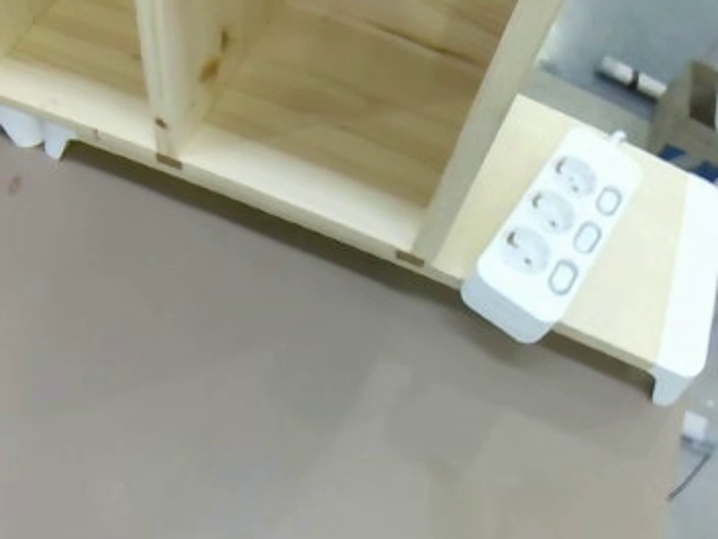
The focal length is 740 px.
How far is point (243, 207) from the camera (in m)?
0.579
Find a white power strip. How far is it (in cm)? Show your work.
Location: (535, 268)
Endpoints: (518, 202), (598, 256)
Apparent size = sqrt((598 - 518)^2 + (256 - 202)^2) = 97 px
Actual size ≈ 6.9 cm
Depth = focal length * actual size / apparent size = 740 * 6.9 / 97 = 52.6 cm
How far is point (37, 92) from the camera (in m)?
0.501
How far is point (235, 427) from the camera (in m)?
0.519
